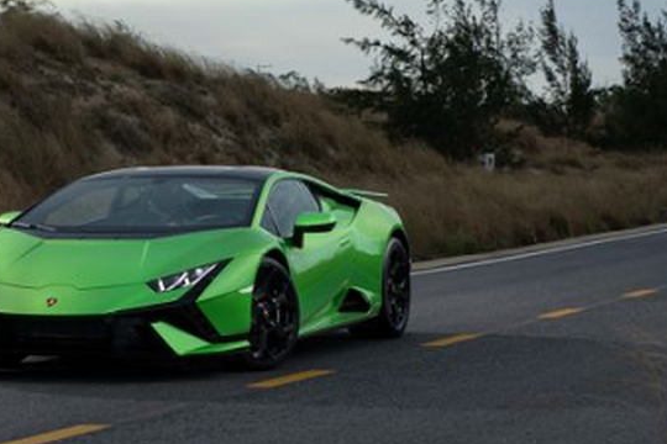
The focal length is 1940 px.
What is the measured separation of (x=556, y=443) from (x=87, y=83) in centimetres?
3312

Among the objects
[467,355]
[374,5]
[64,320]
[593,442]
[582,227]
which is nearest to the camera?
[593,442]

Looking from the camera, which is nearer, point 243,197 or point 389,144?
point 243,197

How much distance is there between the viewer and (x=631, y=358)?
12.8 meters

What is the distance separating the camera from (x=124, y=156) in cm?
3856

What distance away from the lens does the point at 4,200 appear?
71.3 ft

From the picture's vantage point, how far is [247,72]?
160 ft

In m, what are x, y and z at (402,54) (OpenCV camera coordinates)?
(1.56, -3.82, 44.22)

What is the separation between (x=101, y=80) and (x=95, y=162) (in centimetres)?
640

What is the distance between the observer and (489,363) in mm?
12788

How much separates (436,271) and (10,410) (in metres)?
12.5

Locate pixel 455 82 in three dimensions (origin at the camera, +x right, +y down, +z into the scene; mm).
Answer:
(2747, -3173, 43982)

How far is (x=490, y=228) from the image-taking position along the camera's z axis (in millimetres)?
28659

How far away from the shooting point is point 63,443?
9171 mm

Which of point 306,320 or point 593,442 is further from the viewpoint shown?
point 306,320

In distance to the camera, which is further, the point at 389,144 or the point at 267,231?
the point at 389,144

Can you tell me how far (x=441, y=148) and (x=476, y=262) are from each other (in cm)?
2017

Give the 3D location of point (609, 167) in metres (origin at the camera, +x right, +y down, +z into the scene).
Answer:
(8.63, -1.73, 61.37)

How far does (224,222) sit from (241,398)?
1821 mm

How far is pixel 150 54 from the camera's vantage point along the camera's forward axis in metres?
45.6

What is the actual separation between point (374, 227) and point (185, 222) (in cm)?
227

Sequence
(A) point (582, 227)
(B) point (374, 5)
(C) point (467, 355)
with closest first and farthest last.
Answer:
(C) point (467, 355) → (A) point (582, 227) → (B) point (374, 5)

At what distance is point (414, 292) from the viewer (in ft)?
62.5
